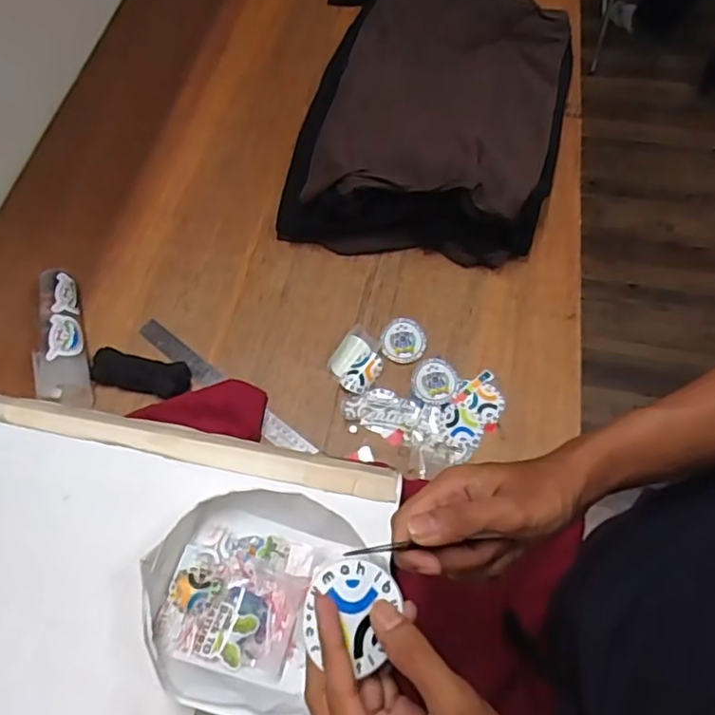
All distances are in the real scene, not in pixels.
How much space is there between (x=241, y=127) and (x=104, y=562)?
737 millimetres

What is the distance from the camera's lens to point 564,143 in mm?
933

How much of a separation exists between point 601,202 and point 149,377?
155.0 cm

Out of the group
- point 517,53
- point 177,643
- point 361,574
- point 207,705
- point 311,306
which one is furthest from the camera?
point 517,53

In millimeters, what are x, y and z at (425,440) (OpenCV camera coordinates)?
(84, 100, 748)

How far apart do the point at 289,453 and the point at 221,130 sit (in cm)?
64.3

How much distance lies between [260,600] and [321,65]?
938mm

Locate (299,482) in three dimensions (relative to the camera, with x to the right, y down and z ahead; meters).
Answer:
(-0.054, 0.116, 0.572)

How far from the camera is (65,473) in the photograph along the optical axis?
57.6 cm

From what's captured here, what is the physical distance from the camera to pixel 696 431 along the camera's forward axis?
41.3cm

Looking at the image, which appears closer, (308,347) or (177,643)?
(177,643)

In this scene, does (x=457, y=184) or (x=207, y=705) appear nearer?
(x=207, y=705)

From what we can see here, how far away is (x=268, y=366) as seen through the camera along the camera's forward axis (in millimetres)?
800

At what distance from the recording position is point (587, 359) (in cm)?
162.2

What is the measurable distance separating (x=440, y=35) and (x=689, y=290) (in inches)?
46.40

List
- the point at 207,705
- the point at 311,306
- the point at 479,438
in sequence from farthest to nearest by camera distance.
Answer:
the point at 311,306 > the point at 479,438 > the point at 207,705

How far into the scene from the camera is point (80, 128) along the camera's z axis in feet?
3.248

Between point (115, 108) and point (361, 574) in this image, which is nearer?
point (361, 574)

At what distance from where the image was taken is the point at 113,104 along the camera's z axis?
100.3cm

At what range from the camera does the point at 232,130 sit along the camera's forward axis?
0.995 m

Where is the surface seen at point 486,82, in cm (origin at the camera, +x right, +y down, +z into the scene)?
(21.1, -44.9, 93.9)

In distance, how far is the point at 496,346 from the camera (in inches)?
31.70

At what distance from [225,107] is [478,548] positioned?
2.964ft
